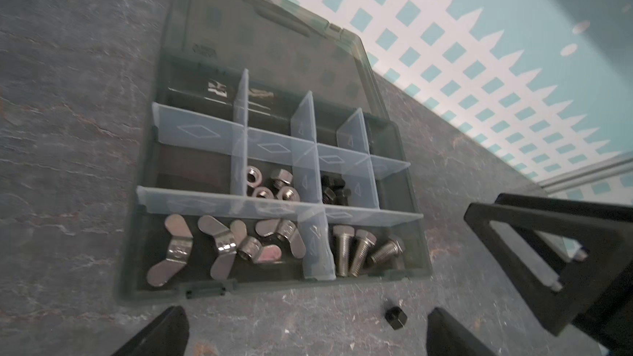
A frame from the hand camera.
In order to align with the black nut located at x=395, y=315, should the arm translate left or right?
Answer: right
How far away from the viewer does the dark-grey organizer box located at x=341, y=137 sit? [inches] Number only.
Answer: 13.3
Is the dark-grey organizer box left or right of the gripper, and by how much? [inches] Number only. Positive means left.
Answer: -2.2
